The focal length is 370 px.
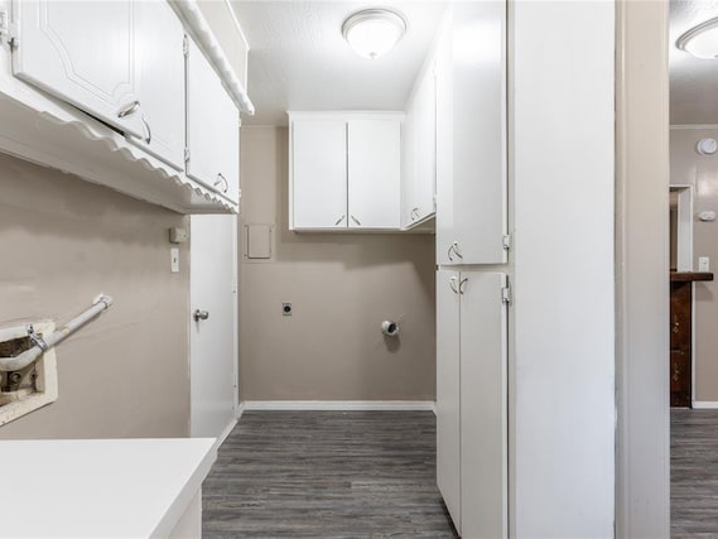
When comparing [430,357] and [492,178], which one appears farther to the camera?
[430,357]

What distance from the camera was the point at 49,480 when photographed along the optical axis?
0.49 m

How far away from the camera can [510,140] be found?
1132 millimetres

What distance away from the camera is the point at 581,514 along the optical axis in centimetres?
112

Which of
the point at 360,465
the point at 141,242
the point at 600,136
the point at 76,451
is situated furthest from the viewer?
the point at 360,465

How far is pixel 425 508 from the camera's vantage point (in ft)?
6.09

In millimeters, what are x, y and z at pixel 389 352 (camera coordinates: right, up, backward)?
(251, -706, -3196)

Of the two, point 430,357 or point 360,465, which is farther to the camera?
point 430,357

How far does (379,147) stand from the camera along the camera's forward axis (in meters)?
2.82

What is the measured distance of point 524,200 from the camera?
1.11 m

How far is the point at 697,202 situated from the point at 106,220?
4.20 metres

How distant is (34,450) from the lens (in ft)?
1.91

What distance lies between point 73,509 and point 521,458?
1103 millimetres

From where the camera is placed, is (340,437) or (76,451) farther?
(340,437)

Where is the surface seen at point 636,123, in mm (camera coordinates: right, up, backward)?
(778, 413, -1091)

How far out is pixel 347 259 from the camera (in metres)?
3.17

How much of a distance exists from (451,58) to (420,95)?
2.05ft

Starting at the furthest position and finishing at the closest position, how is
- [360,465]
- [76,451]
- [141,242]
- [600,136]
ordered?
1. [360,465]
2. [141,242]
3. [600,136]
4. [76,451]

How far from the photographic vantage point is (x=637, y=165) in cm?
109

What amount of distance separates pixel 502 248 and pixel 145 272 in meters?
1.39

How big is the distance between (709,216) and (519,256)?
3.21 m

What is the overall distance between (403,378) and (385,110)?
7.05 feet

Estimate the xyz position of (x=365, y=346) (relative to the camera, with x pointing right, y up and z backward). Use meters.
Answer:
(0.05, -0.65, -3.18)
